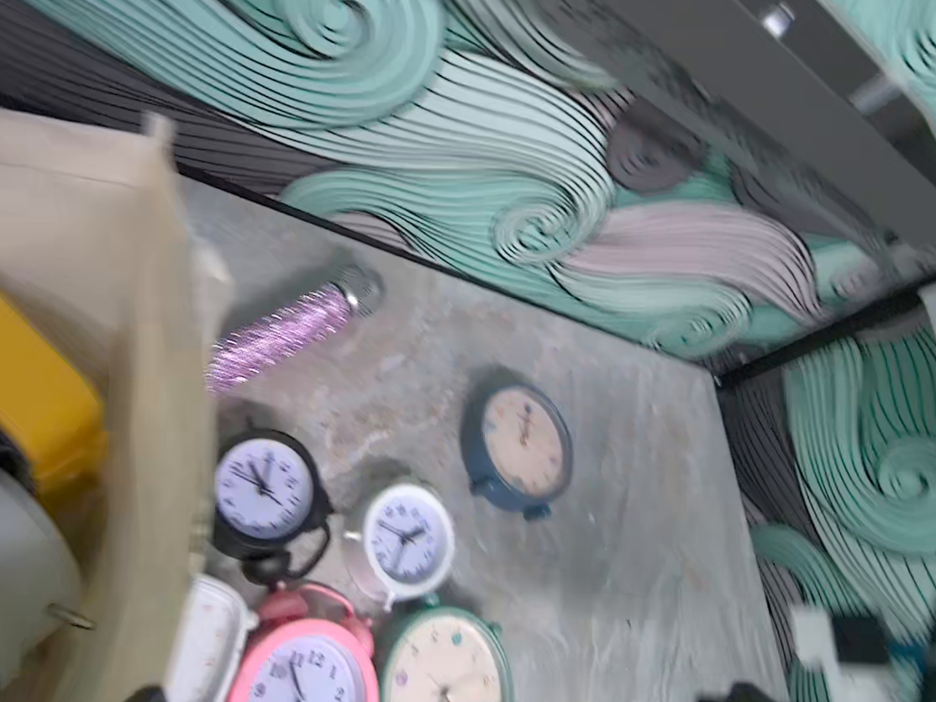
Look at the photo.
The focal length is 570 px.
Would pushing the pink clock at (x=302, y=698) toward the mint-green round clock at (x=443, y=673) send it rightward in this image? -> yes
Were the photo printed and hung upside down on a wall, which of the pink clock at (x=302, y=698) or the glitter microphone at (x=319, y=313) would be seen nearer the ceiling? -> the pink clock
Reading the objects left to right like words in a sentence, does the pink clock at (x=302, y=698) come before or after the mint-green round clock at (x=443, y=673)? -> before
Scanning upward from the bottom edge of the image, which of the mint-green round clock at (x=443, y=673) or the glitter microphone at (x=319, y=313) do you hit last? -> the glitter microphone
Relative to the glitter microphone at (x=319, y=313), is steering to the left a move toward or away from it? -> toward
